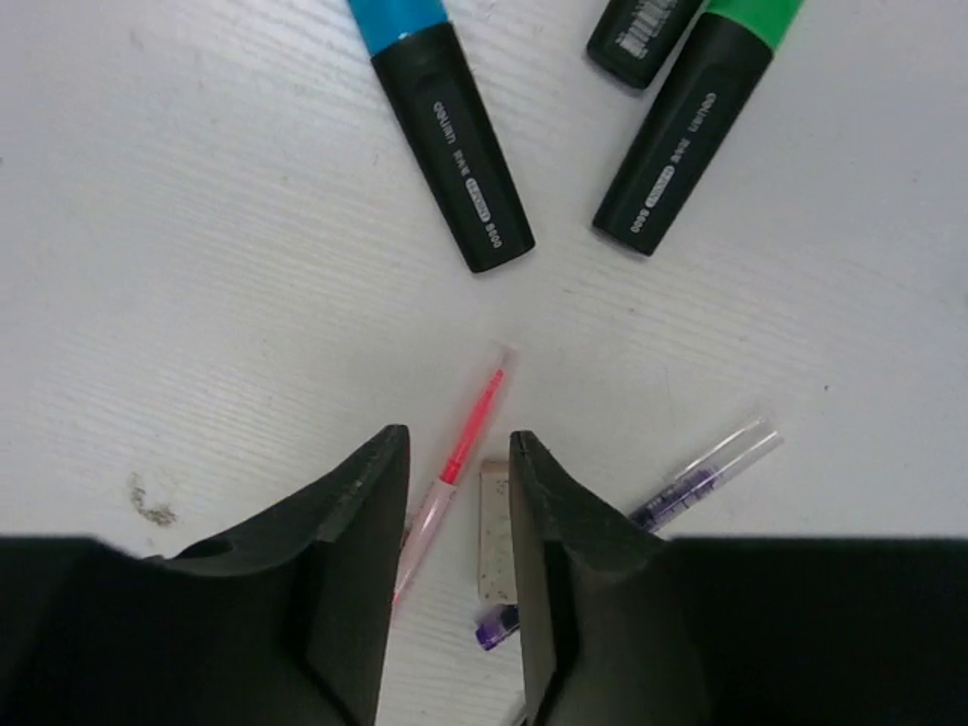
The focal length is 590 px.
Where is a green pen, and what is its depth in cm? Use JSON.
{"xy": [734, 41], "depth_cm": 17.9}
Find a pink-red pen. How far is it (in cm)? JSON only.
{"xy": [428, 518], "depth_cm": 22.4}
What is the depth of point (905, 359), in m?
0.226
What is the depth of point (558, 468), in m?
0.113
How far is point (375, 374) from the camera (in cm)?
21.0
